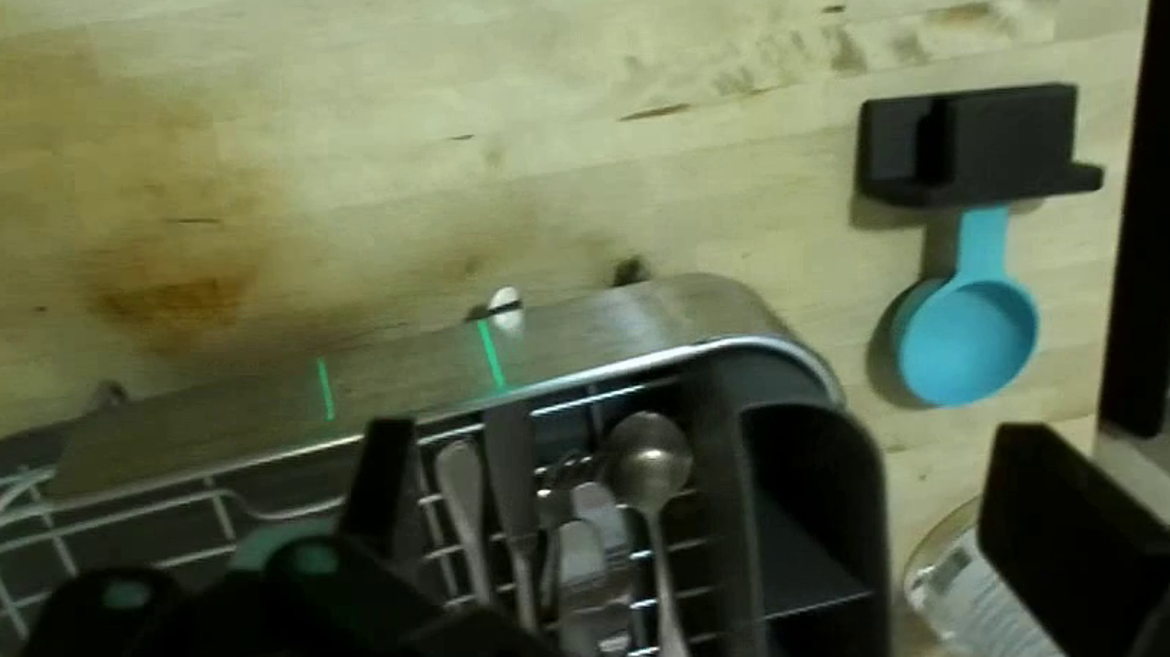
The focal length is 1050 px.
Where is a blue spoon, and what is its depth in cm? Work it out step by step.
Pixel: (966, 321)
Endpoints: (893, 329), (1025, 289)
Span in the image = √((1025 - 893)² + (329 - 289)²) = 138 px
True span ≈ 6.4 cm
Distance = focal length · true span / span in the image = 1050 · 6.4 / 138 = 48.7 cm
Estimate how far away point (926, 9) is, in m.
0.476
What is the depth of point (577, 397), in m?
0.478
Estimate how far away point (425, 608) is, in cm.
10.4
